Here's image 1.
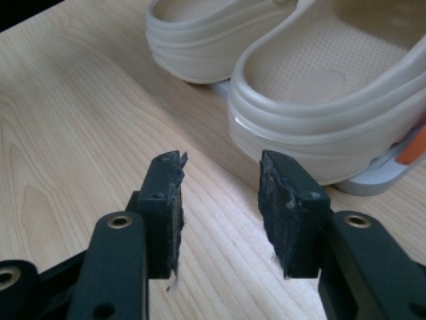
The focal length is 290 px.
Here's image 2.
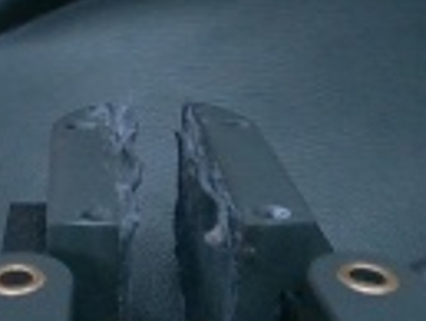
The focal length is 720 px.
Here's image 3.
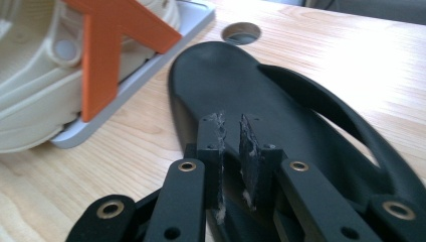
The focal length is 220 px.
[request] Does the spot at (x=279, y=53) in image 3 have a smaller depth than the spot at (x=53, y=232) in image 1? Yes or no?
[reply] no
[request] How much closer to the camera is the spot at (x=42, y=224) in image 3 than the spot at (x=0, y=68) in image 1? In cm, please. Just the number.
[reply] 17.9
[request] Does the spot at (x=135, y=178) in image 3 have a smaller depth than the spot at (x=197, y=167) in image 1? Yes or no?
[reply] yes
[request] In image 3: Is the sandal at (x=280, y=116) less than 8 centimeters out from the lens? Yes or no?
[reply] no
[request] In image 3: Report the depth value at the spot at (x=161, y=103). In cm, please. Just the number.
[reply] 21.9
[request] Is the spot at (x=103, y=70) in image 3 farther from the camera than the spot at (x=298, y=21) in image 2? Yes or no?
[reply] yes
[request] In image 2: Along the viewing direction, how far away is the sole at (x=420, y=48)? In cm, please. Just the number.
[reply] 14.5
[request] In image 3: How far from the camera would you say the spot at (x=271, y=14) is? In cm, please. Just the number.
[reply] 29.1
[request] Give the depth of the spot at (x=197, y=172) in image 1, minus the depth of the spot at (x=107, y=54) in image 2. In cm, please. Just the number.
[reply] 4.6
